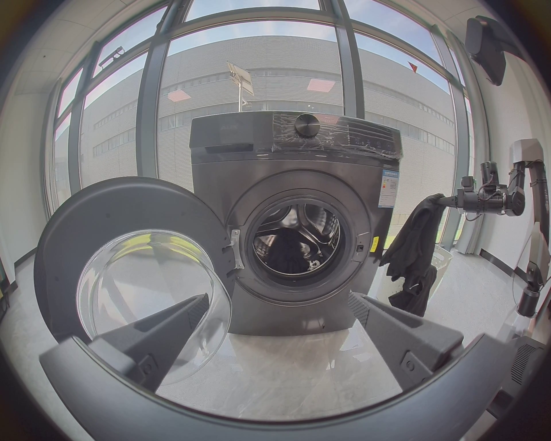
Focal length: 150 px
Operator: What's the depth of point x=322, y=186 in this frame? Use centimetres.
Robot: 37.3 centimetres
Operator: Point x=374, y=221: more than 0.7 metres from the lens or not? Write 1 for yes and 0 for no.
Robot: 0
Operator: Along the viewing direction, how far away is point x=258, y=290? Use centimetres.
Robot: 48.2 centimetres
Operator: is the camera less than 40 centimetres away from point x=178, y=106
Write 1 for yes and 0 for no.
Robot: 0
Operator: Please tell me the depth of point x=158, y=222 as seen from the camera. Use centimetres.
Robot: 21.6 centimetres
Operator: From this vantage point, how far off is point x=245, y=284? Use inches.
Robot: 18.7 inches
